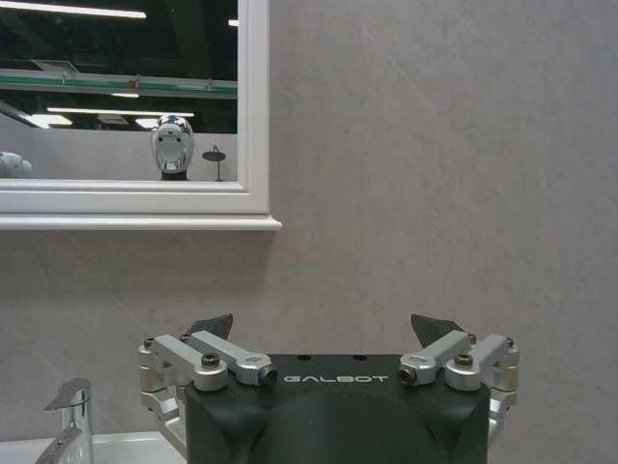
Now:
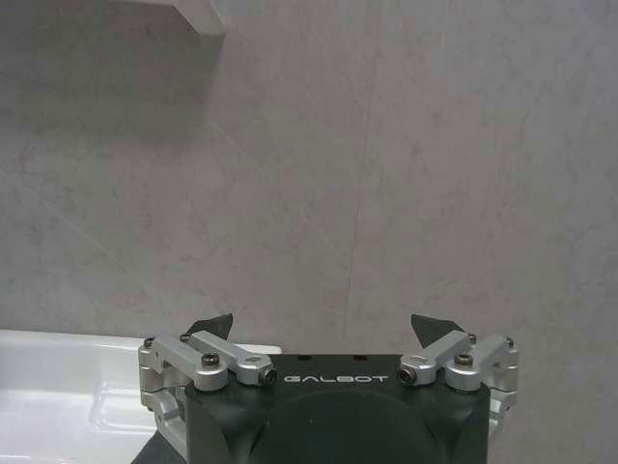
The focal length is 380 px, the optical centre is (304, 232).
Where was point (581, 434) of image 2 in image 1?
out of view
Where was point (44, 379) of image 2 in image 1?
out of view
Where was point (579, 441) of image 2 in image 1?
out of view
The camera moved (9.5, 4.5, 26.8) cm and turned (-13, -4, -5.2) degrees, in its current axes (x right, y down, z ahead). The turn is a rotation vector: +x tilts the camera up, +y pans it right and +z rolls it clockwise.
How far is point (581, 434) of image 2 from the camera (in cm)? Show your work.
Same point in image 1: out of view, so can't triangulate
Estimated depth ≈ 56.6 cm
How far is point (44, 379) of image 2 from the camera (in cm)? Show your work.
Same point in image 1: out of view, so can't triangulate
Estimated depth ≈ 47.7 cm
